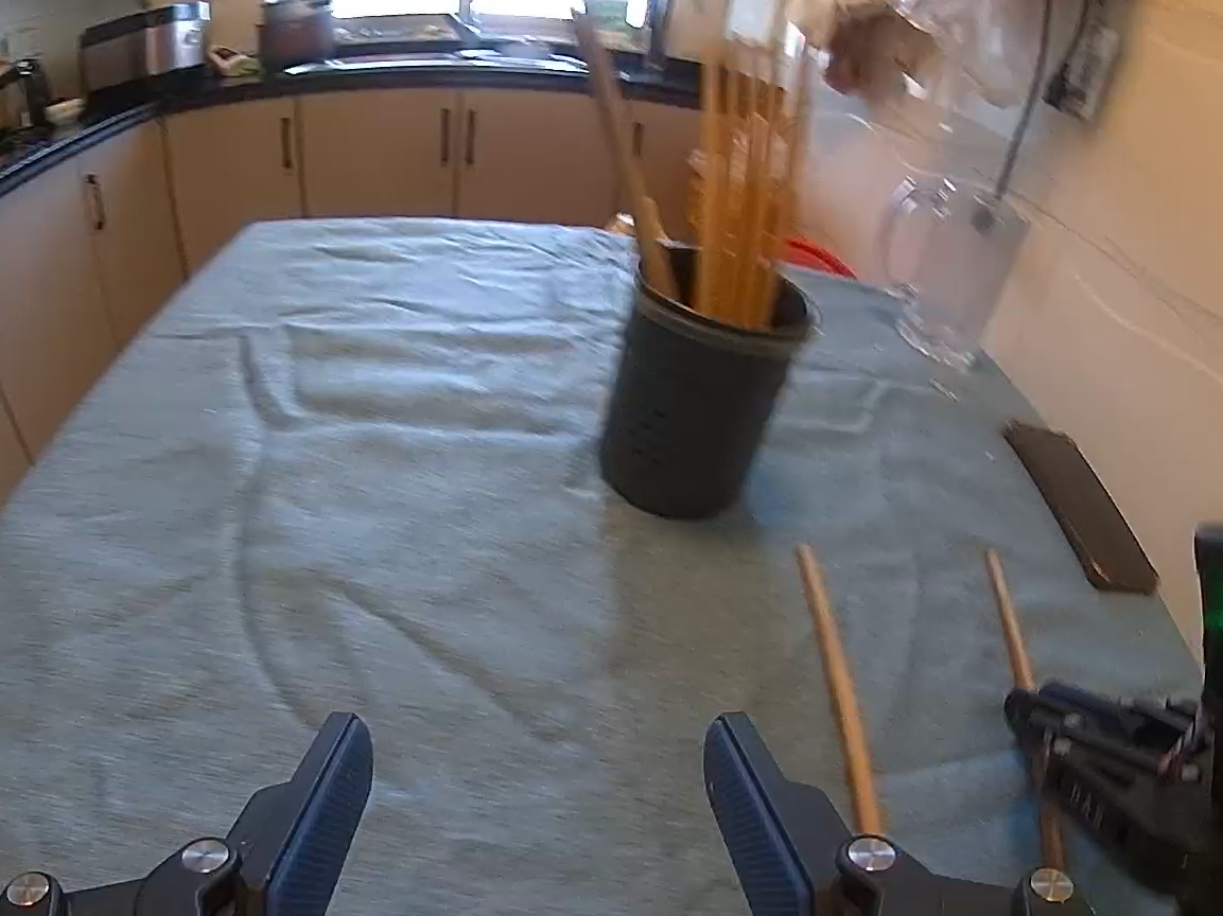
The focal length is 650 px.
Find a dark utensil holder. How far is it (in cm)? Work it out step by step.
Pixel: (695, 392)
Opposite edges: (616, 374), (772, 408)
Apparent size = sqrt((772 - 616)^2 + (408 - 374)^2) = 160 px
Real size: about 6.6 cm
Depth = focal length * real size / apparent size = 650 * 6.6 / 160 = 26.8 cm
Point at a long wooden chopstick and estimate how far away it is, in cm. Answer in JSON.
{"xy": [860, 775], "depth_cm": 20.7}
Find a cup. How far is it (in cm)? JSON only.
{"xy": [972, 234], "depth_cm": 39.5}
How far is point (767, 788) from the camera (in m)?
0.09
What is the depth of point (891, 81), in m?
0.72
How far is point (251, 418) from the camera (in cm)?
31.4
